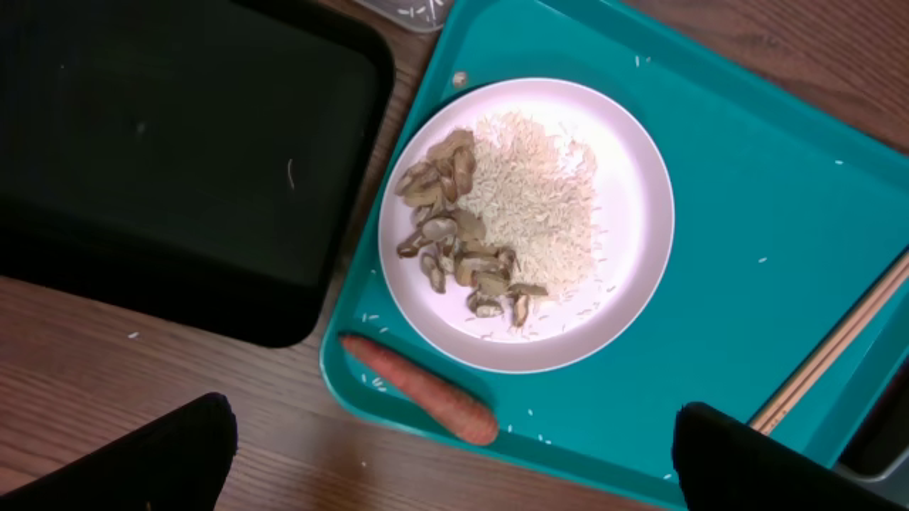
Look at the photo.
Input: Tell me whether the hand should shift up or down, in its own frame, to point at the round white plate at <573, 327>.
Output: Down.
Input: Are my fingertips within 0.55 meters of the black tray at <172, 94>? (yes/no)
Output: Yes.
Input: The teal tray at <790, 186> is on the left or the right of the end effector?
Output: Right.
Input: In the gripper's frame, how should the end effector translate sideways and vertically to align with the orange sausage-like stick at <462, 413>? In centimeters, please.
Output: 0.5 centimeters to the right, 15.8 centimeters down.
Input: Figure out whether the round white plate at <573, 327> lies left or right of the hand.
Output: Right.
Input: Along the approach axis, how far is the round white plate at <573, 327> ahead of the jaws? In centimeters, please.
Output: About 19.8 centimeters.
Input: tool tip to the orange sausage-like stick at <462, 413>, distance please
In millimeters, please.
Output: About 225 millimeters.
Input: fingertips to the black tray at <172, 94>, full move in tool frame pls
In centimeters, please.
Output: 16.2 centimeters to the left, 4.1 centimeters up, 20.5 centimeters forward.
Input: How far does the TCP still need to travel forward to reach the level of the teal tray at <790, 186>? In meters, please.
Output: About 0.237 meters.
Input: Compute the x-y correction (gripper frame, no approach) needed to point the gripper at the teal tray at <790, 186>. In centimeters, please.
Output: 23.3 centimeters to the right, 2.4 centimeters down.
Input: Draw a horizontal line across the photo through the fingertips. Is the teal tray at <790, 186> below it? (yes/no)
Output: No.
